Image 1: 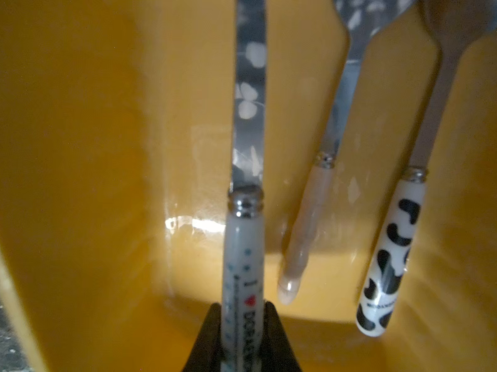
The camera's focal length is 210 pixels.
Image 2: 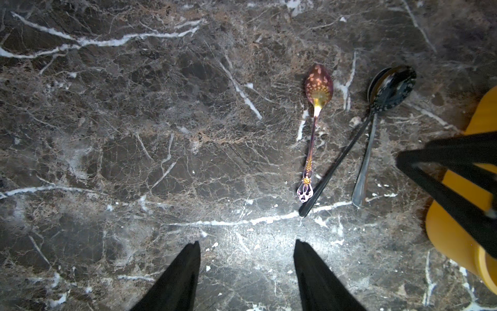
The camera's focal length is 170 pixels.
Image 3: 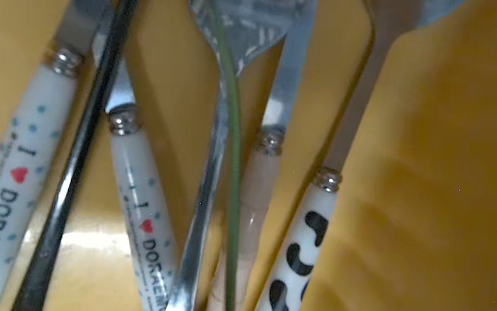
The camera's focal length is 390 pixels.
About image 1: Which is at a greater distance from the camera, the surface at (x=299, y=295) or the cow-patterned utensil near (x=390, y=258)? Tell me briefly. The surface at (x=299, y=295), it's more distant.
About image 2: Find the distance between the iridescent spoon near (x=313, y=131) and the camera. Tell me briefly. 218 millimetres.
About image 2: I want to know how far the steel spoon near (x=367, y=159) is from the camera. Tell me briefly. Roughly 226 millimetres.
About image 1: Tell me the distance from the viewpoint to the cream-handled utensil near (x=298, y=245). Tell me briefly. It's 107 millimetres away.
